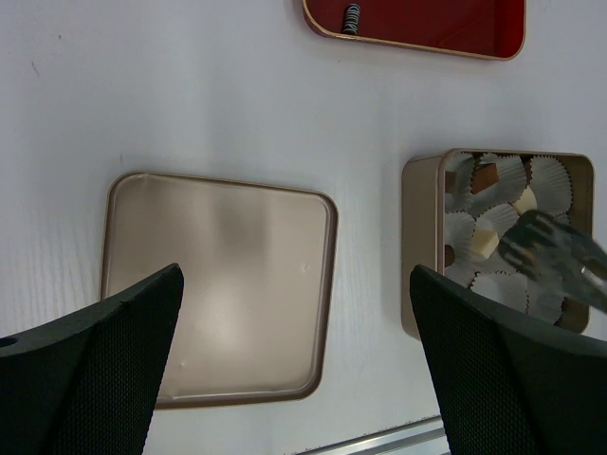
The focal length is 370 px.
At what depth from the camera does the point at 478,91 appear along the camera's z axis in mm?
384

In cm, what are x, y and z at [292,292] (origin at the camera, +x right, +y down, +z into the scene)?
(-1.0, 5.6, 33.2)

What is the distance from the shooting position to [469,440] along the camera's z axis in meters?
0.10

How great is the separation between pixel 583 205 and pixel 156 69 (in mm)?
424

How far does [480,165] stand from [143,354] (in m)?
0.35

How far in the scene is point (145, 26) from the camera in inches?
11.11

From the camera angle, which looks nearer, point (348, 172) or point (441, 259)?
point (441, 259)

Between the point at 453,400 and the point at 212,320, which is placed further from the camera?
the point at 212,320

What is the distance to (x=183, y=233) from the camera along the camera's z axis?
0.30m

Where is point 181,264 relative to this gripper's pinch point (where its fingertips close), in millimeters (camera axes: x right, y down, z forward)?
(-96, 10, 151)

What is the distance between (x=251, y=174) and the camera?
31.5 centimetres

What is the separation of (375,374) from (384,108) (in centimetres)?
25.7

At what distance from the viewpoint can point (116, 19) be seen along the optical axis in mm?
276

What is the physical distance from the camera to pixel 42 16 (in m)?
0.26

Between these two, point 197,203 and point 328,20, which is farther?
point 328,20

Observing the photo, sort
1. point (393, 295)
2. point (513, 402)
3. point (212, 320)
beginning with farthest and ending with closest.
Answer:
point (393, 295) > point (212, 320) > point (513, 402)

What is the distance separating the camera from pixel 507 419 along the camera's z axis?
81 millimetres

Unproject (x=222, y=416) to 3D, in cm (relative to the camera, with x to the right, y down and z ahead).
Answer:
(-7.0, 16.1, 31.7)

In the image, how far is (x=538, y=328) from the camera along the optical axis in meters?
0.09

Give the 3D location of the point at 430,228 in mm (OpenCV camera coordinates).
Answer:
(110, -1, 326)

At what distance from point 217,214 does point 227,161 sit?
0.04m

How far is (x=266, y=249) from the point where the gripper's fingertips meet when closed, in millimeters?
175

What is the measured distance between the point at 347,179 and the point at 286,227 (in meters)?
0.07

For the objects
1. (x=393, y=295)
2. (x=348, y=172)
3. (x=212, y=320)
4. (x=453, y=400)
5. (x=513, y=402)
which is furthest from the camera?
(x=393, y=295)

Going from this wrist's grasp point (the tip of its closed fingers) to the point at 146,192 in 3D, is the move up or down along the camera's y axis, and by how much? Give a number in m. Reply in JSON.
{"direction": "up", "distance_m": 0.047}

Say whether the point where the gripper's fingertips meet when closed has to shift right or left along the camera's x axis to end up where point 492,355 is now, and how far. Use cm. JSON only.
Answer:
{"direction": "right", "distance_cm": 4.8}

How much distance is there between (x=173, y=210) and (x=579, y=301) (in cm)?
41.0
